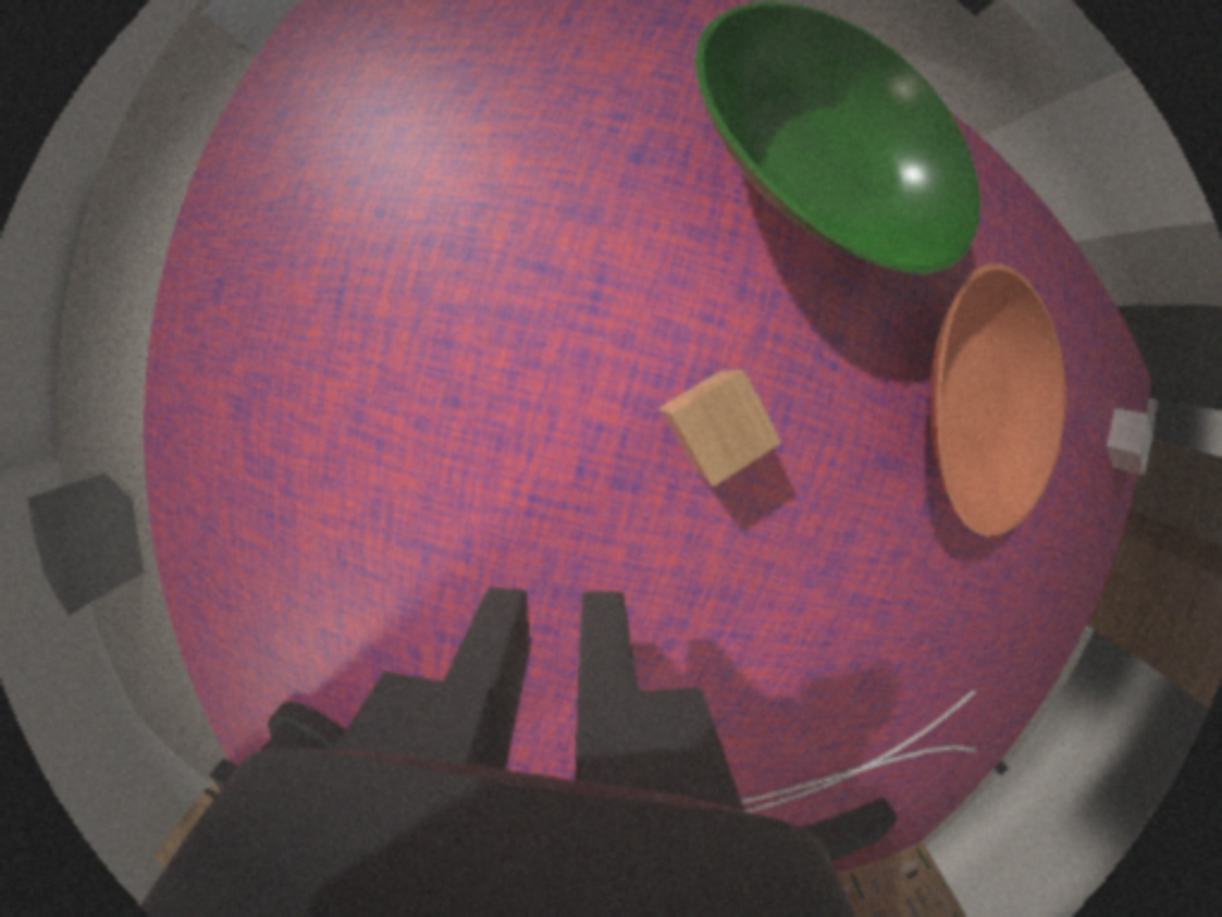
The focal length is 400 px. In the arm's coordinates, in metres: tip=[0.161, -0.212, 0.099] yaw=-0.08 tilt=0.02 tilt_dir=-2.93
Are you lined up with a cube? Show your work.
Cube: pixel (721, 426)
Where the gripper would land: (569, 544)
Error right in the image ≈ 0.052 m
Error up in the image ≈ 0.053 m
Image right, in the arm's axes = (cos(yaw), sin(yaw)) = (cos(-0.08), sin(-0.08)) = (0.997, -0.080)
Image up, in the arm's axes = (-sin(yaw), cos(yaw)) = (0.080, 0.997)
Move = error right * image right + error up * image up = 0.052 * (0.997, -0.080) + 0.053 * (0.080, 0.997) = (0.056, 0.049) m
New position = tip + move = (0.161, -0.212) + (0.056, 0.049) = (0.217, -0.163) m
Distance to move = sqrt(0.056^2 + 0.049^2) = 0.074 m
Lined up (within 0.02 m)? 0.074 >= 0.02, so no
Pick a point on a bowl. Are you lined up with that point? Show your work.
Bowl: pixel (841, 134)
Where the gripper would land: (569, 544)
Error right in the image ≈ 0.123 m
Error up in the image ≈ 0.198 m
Image right, in the arm's axes = (cos(yaw), sin(yaw)) = (cos(-0.08), sin(-0.08)) = (0.997, -0.080)
Image up, in the arm's axes = (-sin(yaw), cos(yaw)) = (0.080, 0.997)
Move = error right * image right + error up * image up = 0.123 * (0.997, -0.080) + 0.198 * (0.080, 0.997) = (0.138, 0.188) m
New position = tip + move = (0.161, -0.212) + (0.138, 0.188) = (0.299, -0.024) m
Distance to move = sqrt(0.138^2 + 0.188^2) = 0.233 m
Lined up (within 0.02 m)? 0.233 >= 0.02, so no
